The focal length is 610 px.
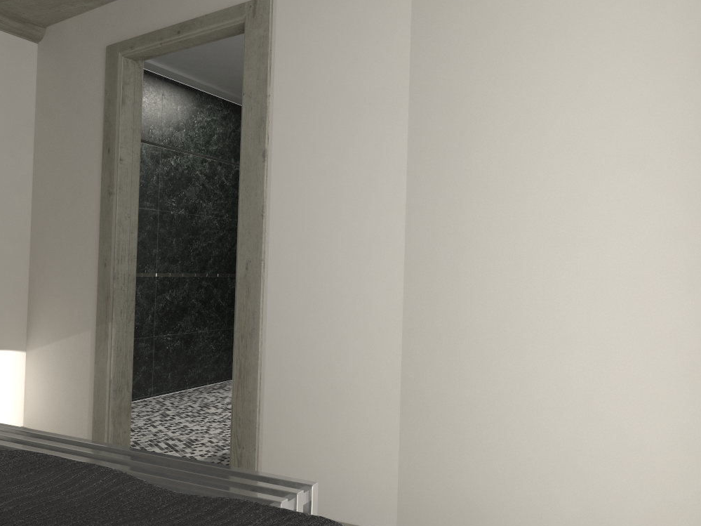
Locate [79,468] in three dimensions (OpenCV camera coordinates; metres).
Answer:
(-0.49, 0.37, 1.21)

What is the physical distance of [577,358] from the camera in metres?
2.19

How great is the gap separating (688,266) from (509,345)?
740mm

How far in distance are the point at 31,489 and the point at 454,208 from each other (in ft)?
6.02

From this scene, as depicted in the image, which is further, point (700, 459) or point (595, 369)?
point (595, 369)

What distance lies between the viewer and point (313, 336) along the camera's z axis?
296 cm

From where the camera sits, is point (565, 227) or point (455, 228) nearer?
point (565, 227)

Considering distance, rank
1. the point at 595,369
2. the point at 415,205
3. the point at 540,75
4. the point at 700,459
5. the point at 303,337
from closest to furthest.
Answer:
the point at 700,459 → the point at 595,369 → the point at 540,75 → the point at 415,205 → the point at 303,337

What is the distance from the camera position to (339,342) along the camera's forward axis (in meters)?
2.89

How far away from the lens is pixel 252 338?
10.3 feet

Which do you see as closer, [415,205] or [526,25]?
[526,25]

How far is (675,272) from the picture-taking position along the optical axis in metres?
1.96

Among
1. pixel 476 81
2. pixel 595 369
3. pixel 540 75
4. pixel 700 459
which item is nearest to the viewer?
pixel 700 459

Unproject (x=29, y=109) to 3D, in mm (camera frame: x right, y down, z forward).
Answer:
(-2218, -1072, 4681)

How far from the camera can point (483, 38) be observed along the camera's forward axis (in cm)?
248

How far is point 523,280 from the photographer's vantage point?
234 cm

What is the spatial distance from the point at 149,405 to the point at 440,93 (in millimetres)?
3871

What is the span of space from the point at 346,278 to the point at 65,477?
1.80 m

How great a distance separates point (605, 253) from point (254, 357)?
179 cm

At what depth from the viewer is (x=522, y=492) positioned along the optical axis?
232 centimetres

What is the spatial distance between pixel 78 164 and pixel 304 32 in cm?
205

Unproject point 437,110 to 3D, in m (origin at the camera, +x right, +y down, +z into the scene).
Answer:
(0.38, -0.66, 2.62)

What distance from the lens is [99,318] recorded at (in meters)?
4.06
